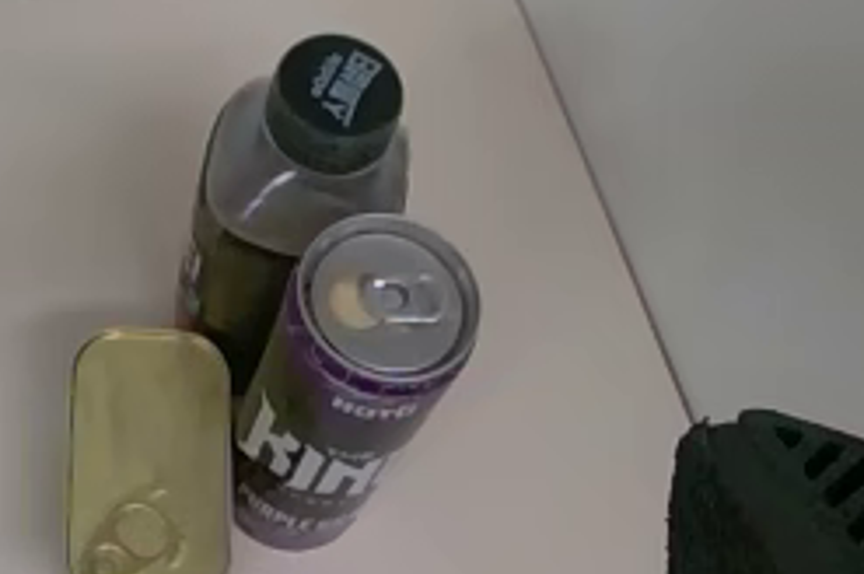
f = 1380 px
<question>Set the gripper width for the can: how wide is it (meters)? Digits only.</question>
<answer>0.051</answer>
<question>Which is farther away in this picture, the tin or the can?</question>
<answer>tin</answer>
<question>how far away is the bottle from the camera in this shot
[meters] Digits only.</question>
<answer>0.427</answer>
